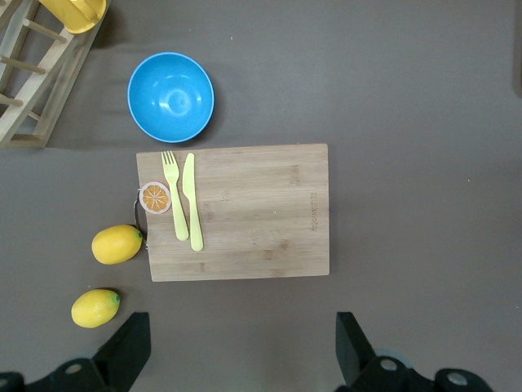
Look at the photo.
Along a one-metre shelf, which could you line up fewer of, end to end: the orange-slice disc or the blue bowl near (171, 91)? the blue bowl
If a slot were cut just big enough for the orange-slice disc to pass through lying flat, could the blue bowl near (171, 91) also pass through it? no
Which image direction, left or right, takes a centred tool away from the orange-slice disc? right
